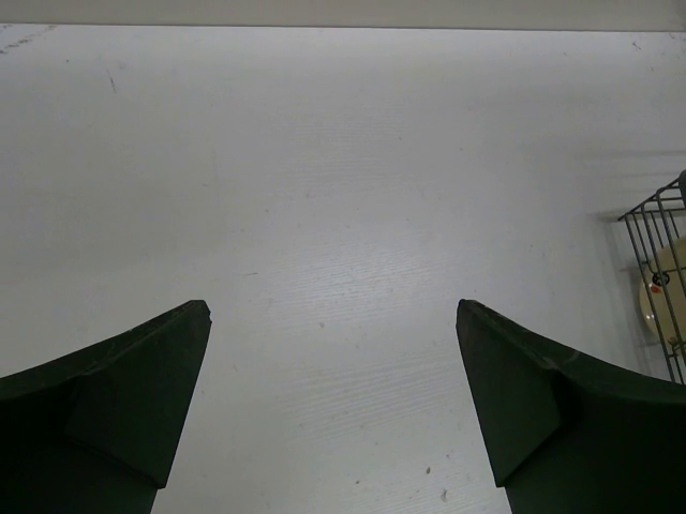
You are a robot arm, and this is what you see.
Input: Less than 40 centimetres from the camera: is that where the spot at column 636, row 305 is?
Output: No
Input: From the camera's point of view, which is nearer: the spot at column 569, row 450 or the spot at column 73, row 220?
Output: The spot at column 569, row 450
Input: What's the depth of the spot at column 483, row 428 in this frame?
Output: 12.3 centimetres
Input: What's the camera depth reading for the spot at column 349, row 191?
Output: 44.1 centimetres
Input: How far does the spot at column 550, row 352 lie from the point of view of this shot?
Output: 9.2 centimetres
